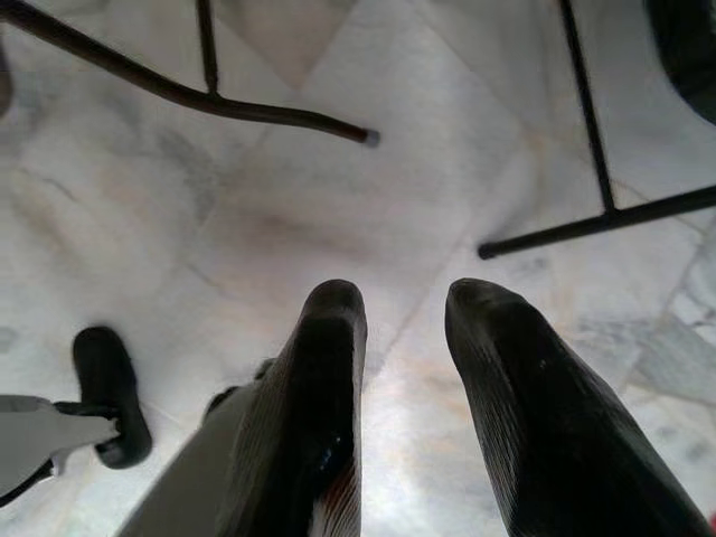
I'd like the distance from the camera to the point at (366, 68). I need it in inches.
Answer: 27.0 in
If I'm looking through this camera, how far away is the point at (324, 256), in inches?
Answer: 26.0 in
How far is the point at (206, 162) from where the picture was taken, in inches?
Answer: 26.1 in
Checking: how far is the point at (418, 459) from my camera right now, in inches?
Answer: 25.5 in
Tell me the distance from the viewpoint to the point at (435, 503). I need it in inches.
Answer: 25.4 in
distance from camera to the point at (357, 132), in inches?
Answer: 25.2 in
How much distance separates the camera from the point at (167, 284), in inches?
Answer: 25.5 in
